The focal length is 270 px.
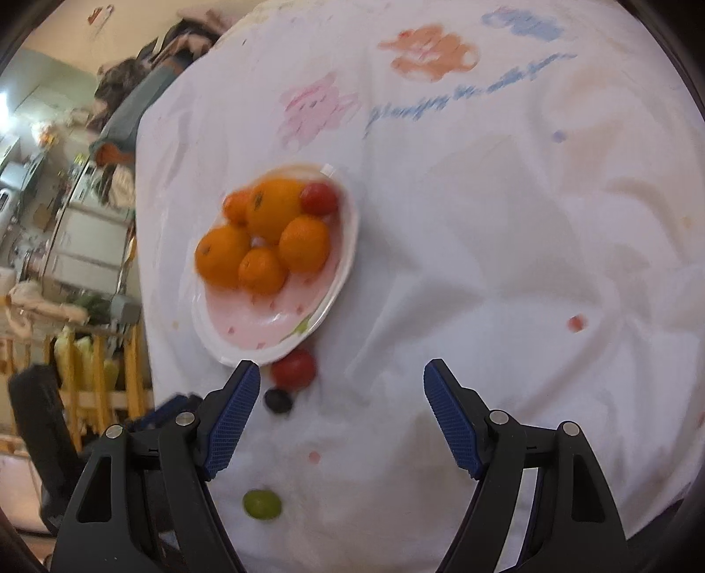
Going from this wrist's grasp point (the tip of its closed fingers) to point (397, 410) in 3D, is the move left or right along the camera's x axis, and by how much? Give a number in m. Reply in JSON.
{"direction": "right", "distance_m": 0.034}

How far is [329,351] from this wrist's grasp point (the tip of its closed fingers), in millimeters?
68

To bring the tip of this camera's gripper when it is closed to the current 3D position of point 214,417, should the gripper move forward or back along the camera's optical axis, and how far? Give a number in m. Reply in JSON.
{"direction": "back", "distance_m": 0.055}

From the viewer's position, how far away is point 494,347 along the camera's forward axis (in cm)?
13.9

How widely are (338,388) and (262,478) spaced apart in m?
0.115

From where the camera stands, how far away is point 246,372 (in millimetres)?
101

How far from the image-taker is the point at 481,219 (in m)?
0.159

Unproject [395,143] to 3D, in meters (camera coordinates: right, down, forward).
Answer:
(0.044, -0.124, 0.199)

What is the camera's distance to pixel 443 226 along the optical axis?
0.563 feet

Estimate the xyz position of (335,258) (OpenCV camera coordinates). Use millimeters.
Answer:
(-5, -27, 208)

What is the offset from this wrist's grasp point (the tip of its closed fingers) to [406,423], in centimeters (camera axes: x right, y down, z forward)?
(3.8, 4.2, 1.9)

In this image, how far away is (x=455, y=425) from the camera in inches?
3.13

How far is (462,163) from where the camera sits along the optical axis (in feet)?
0.563

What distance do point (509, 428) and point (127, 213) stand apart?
9.967 ft

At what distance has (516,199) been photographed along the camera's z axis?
0.479 ft

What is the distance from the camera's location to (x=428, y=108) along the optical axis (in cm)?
19.6

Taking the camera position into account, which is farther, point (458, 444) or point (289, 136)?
point (289, 136)

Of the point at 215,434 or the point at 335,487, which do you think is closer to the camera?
the point at 215,434

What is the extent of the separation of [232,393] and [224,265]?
167 mm

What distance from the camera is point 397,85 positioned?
21.3 centimetres

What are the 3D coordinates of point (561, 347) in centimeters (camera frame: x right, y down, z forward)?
(12.3, 3.0, 11.3)

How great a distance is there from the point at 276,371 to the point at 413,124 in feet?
0.770

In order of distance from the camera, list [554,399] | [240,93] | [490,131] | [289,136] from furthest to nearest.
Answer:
1. [240,93]
2. [289,136]
3. [490,131]
4. [554,399]

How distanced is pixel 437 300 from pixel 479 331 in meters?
0.034

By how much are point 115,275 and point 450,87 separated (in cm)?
271.0

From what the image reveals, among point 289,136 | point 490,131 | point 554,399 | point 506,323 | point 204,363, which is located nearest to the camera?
point 554,399

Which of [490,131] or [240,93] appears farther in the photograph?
[240,93]
